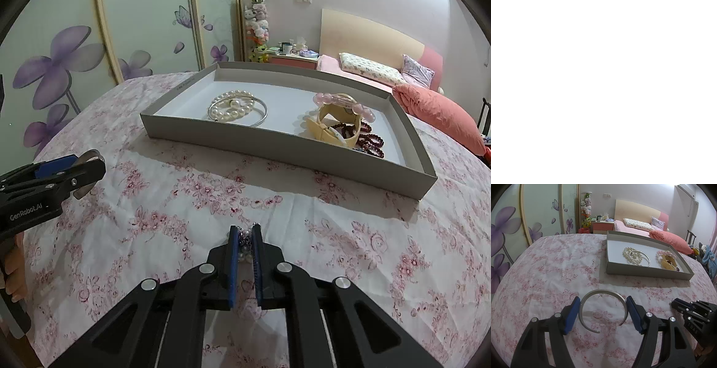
[request] Depth of the silver cuff at (x=603, y=310) from the viewer?
[A] 14.2 centimetres
[B] 9.0 centimetres
[reply] [A]
[request] Please estimate how far the silver cuff at (x=603, y=310) lies from pixel (x=618, y=283).
[A] 6.7 centimetres
[B] 3.1 centimetres
[C] 2.1 centimetres
[D] 4.5 centimetres
[reply] [A]
[request] Please identify which of pixel (x=659, y=239) and pixel (x=619, y=320) is nearest the camera.
[A] pixel (x=619, y=320)
[B] pixel (x=659, y=239)
[reply] [A]
